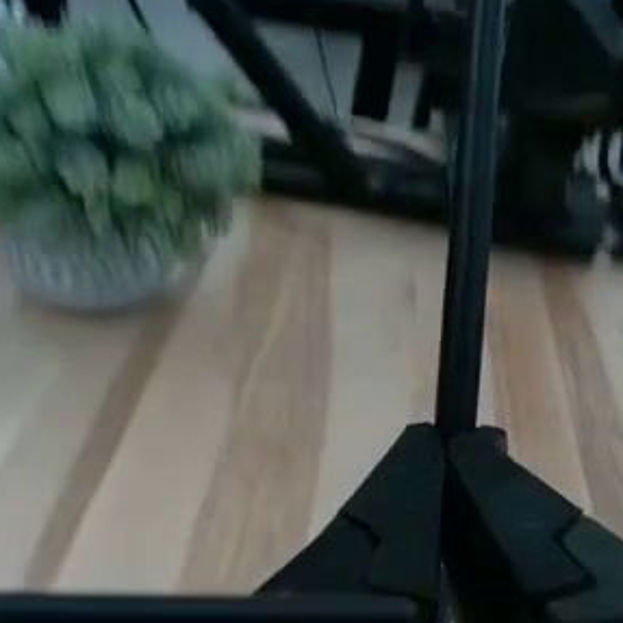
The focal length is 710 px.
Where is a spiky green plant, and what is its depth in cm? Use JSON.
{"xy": [90, 140], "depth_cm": 31.0}
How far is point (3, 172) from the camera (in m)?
0.303
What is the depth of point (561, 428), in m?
0.376
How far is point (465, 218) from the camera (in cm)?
11.0
